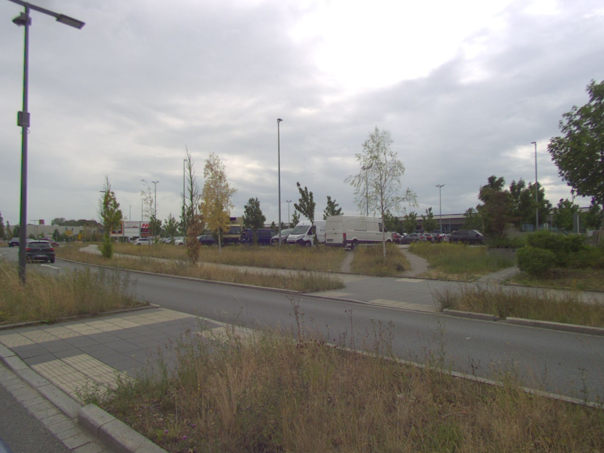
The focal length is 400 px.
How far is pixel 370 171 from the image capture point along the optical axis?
64.4 ft

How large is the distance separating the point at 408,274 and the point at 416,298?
21.3 ft

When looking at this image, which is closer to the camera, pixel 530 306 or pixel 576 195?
pixel 530 306

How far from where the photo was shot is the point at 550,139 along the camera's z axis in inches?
553

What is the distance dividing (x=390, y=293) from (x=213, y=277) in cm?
650

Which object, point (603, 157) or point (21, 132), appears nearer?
point (21, 132)

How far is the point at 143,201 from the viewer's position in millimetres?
37306

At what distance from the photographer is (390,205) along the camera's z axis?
19112 millimetres

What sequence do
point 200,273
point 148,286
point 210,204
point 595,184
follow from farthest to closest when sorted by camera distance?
point 210,204 > point 200,273 > point 595,184 > point 148,286

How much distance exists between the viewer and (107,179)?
25.4 m

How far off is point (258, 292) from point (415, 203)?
9692mm

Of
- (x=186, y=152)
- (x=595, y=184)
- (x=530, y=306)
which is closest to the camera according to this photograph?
(x=530, y=306)

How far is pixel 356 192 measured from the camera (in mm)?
20528

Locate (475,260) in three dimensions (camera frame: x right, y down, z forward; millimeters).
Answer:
(7952, 1526, 18411)

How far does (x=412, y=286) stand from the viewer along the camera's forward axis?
13.1 meters

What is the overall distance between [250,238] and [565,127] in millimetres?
28548

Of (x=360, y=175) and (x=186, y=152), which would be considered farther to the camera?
(x=360, y=175)

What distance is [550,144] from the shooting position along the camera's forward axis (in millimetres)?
14082

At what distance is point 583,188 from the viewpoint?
13798 millimetres

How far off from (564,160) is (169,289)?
45.7 ft

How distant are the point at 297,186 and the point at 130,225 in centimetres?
5421

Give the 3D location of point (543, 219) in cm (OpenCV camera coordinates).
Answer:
(2534, -66, 4238)

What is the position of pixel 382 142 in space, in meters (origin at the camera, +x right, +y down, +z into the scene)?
(3.91, -3.99, 19.52)
